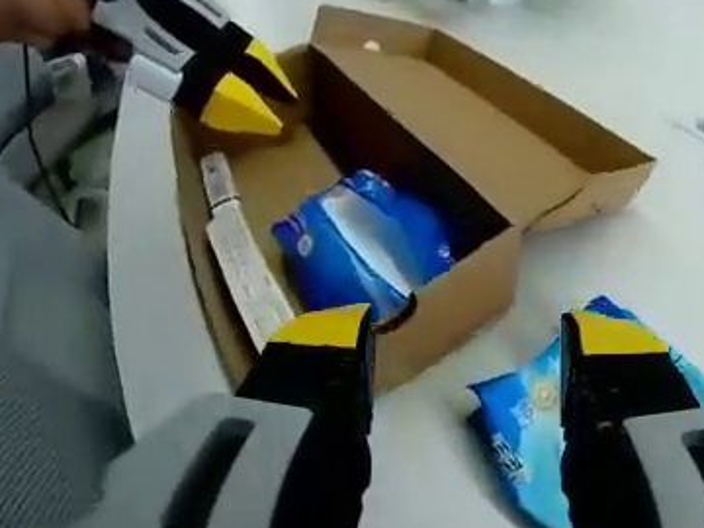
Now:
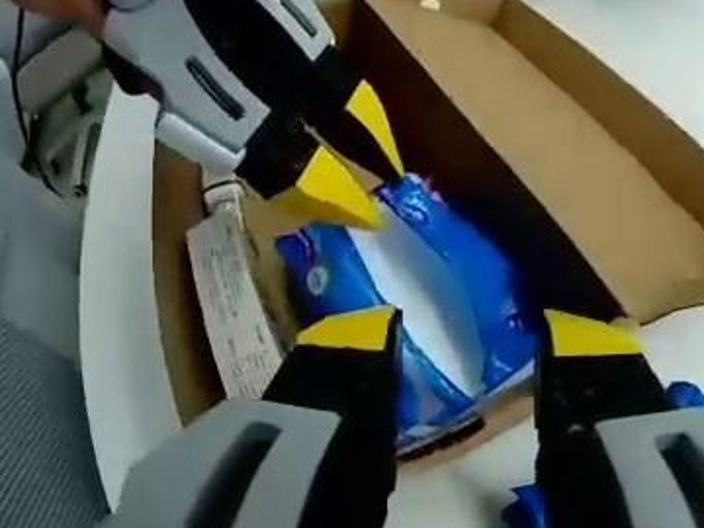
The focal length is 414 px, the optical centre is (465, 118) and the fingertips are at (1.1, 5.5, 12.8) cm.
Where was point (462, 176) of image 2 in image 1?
[402, 165]
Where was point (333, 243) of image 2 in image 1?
[314, 218]
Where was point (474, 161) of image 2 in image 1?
[411, 155]
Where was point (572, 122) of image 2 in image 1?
[489, 121]
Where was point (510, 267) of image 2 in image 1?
[439, 219]
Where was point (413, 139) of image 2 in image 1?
[366, 147]
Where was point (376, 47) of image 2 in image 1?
[332, 86]
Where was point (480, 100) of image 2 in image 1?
[414, 113]
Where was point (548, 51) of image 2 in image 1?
[469, 70]
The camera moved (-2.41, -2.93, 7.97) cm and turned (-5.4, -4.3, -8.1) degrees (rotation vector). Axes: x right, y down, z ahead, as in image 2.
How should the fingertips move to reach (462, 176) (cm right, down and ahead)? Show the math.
In image 1: (402, 165)
Lens distortion: small
Corrected for the turn = (402, 165) rotated by (5.4, 4.3, 8.1) degrees = (431, 119)
Shift in y = 119 - 176 = -57 px
Pixels from centre = 119 - 118 = 1 px
Depth = (focal length * move down - pixels from centre * move ahead) / shift = (414 * (-2.93) - 1 * 7.97) / (-57) = (-1213.02 - 7.97) / (-57) = -1220.99 / (-57) = 21.4 cm
Right of the camera = (x - centre x) * depth / focal length = (462 - 465) * 21.4 / 414 = -0.2 cm
Down from the camera = (y - centre y) * depth / focal length = (176 - 118) * 21.4 / 414 = 3.0 cm
From the fingertips = (right, down, depth) - fingertips = (-0.2, 3.0, 21.4) - (1.1, 5.5, 12.8) = (-1.3, -2.5, 8.6) cm
If I closed now, would that point be between the fingertips? no
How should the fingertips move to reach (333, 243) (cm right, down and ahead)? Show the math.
In image 1: (314, 218)
Lens distortion: small
Corrected for the turn = (314, 218) rotated by (5.4, 4.3, 8.1) degrees = (341, 157)
Shift in y = 157 - 243 = -86 px
Pixels from centre = 157 - 118 = 39 px
Depth = (focal length * move down - pixels from centre * move ahead) / shift = (414 * (-2.93) - 39 * 7.97) / (-86) = (-1213.02 - 310.83) / (-86) = -1523.85 / (-86) = 17.7 cm
Right of the camera ≈ -6.1 cm
Down from the camera ≈ 5.7 cm
From the fingertips = (right, down, depth) - fingertips = (-6.1, 5.7, 17.7) - (1.1, 5.5, 12.8) = (-7.2, 0.2, 4.9) cm
If I closed now, would that point be between the fingertips? no
